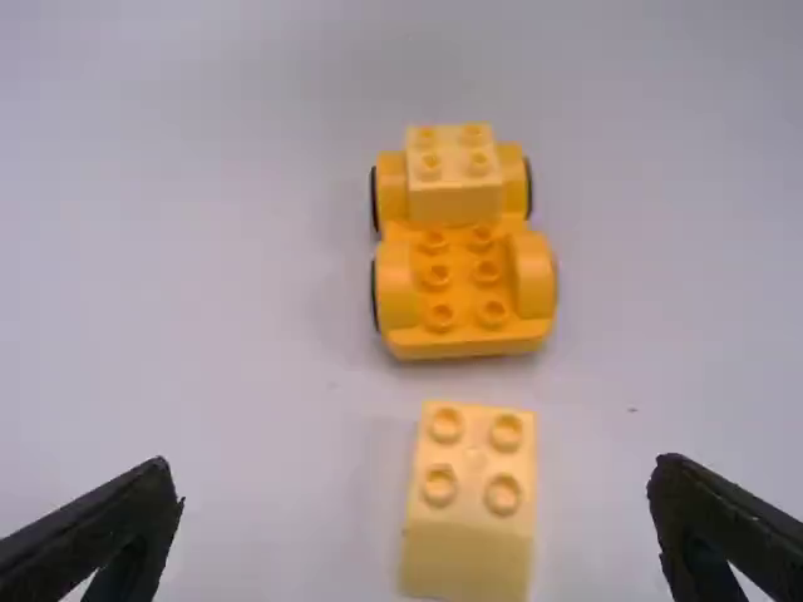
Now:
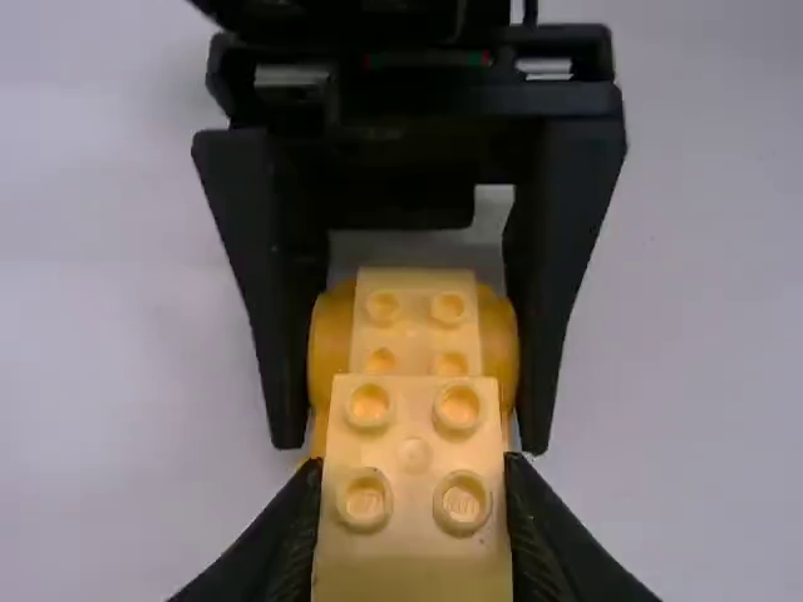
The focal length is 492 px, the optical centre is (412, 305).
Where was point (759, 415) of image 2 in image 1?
[755, 226]
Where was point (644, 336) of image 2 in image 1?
[654, 185]
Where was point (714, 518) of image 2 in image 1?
[726, 293]
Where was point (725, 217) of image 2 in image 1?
[711, 99]
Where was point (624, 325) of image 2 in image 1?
[636, 179]
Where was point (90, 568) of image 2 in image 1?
[262, 367]
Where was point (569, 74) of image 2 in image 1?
out of view
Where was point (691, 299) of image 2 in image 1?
[689, 157]
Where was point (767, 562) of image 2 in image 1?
[770, 315]
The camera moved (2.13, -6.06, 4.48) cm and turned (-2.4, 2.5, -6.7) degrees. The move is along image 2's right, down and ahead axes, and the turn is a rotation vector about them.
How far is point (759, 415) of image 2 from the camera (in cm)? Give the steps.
Same point in image 1: (755, 226)
Lens distortion: small
Without the rotation = (755, 226) rotated by (2.4, -2.5, 6.7) degrees = (734, 246)
Disparity in y = 246 - 415 = -169 px
Pixels from centre = 246 - 305 = -59 px
Depth = (focal length · move down - pixels from centre · move ahead) / disparity = (492 · (-6.06) - (-59) · 4.48) / (-169) = (-2981.52 - (-264.32)) / (-169) = -2717.2 / (-169) = 16.1 cm
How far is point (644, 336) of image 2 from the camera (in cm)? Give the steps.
Same point in image 1: (654, 185)
Lens distortion: small
Without the rotation = (654, 185) rotated by (2.4, -2.5, 6.7) degrees = (643, 193)
Disparity in y = 193 - 336 = -143 px
Pixels from centre = 193 - 305 = -112 px
Depth = (focal length · move down - pixels from centre · move ahead) / disparity = (492 · (-6.06) - (-112) · 4.48) / (-143) = (-2981.52 - (-501.76)) / (-143) = -2479.76 / (-143) = 17.3 cm
